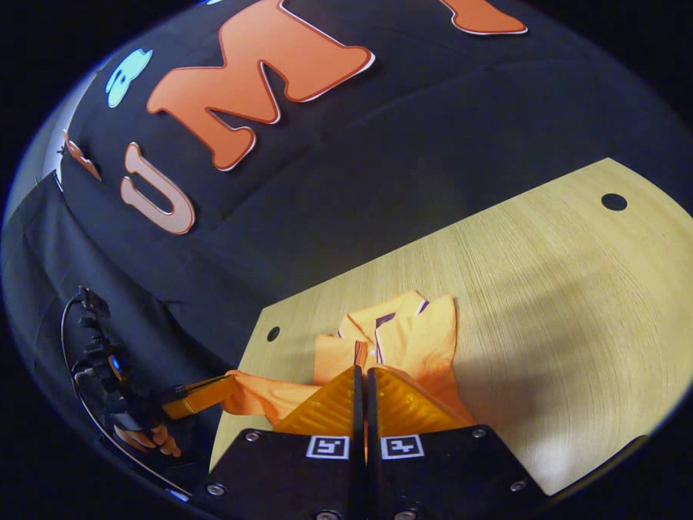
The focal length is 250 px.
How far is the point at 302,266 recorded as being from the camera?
622mm

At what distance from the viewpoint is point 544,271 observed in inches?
10.37

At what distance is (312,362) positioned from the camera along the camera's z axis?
17.00 inches

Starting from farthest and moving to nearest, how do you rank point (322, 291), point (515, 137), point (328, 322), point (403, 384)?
point (322, 291) → point (328, 322) → point (515, 137) → point (403, 384)

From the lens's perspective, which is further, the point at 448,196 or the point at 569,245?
the point at 448,196

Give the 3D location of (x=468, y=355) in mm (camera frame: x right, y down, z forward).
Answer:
(152, 136, 259)

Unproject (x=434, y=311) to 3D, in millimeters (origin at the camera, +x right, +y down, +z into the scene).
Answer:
(131, 87, 342)

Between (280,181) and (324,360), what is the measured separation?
1.256 ft

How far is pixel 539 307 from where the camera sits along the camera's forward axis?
234 millimetres

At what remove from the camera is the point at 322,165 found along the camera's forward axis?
40.0cm

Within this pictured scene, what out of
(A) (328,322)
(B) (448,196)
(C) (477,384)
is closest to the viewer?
(C) (477,384)

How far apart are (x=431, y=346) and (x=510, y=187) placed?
0.372m

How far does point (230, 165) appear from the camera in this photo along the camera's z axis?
400 millimetres

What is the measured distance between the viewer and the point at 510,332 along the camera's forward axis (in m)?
0.241

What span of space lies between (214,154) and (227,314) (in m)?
0.600

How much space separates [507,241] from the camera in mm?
353

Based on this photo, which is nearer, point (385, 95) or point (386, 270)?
point (385, 95)

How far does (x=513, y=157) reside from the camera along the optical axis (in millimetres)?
333

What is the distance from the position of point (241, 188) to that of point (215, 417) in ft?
3.436

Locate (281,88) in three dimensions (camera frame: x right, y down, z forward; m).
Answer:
(-0.104, -0.301, 0.281)

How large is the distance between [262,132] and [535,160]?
1.637 feet

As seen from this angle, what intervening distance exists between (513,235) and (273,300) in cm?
68.7

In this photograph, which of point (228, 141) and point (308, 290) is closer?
point (228, 141)
